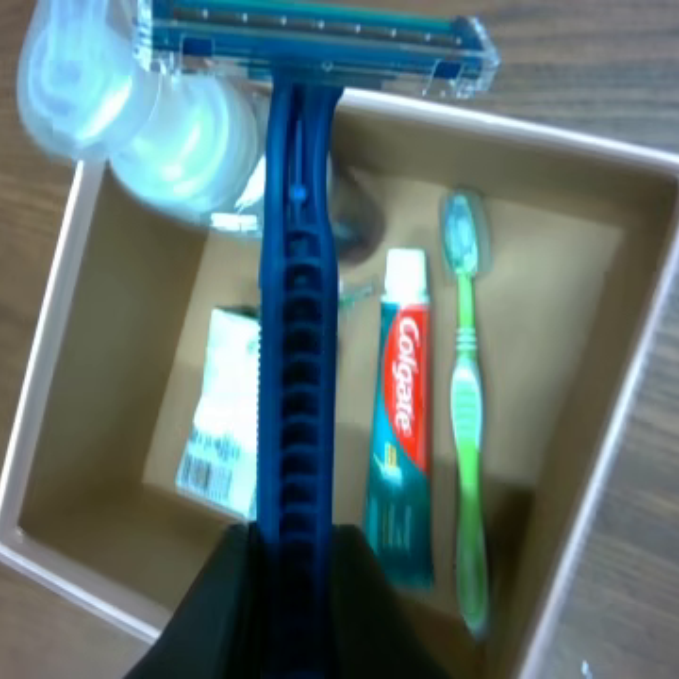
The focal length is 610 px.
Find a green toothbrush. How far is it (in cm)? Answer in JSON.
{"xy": [464, 219], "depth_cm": 25.4}
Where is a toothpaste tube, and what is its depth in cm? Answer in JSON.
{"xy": [397, 487], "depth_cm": 26.3}
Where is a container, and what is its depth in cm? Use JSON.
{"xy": [95, 529], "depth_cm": 26.0}
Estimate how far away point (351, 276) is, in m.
0.284
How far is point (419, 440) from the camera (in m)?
0.261
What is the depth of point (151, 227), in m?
0.259
